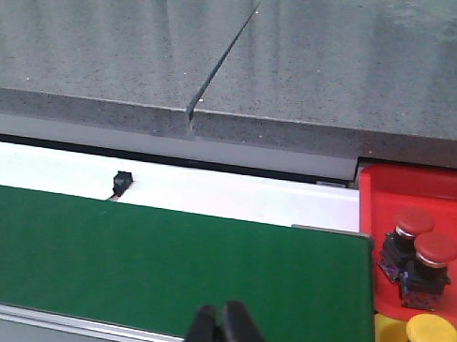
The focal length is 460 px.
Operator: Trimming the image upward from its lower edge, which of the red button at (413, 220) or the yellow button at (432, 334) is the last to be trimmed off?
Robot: The red button.
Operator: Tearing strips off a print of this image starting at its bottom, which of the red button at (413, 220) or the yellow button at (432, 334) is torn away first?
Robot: The yellow button.
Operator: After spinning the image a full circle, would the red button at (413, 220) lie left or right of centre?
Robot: Right.
